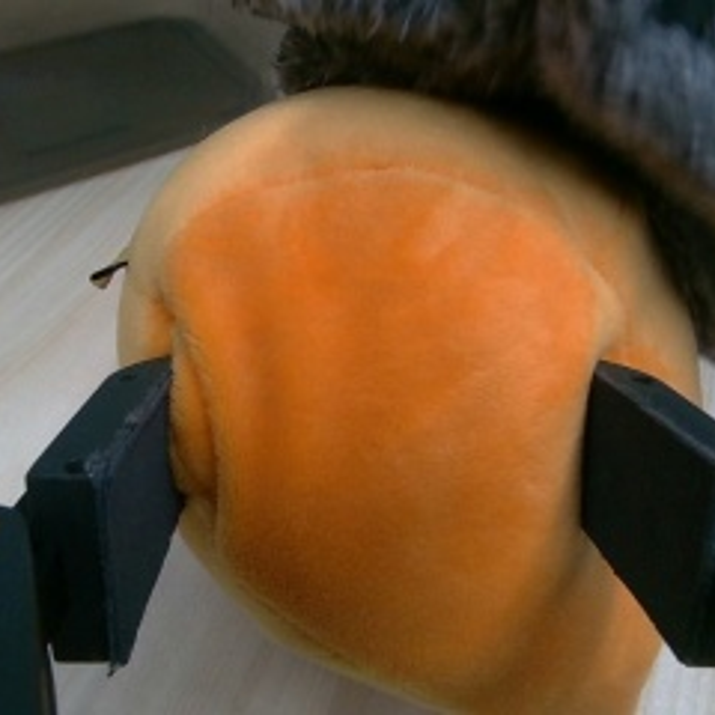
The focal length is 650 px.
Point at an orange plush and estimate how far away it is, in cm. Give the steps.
Location: (394, 275)
Opposite edges: (358, 674), (446, 103)
Span in the image = sqrt((446 - 358)**2 + (674 - 103)**2) = 578 px
True span ~ 7.7 cm
Distance = focal length * true span / span in the image = 650 * 7.7 / 578 = 8.7 cm
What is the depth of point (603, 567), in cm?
8.9
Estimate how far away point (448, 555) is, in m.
0.080
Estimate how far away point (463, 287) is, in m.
0.079
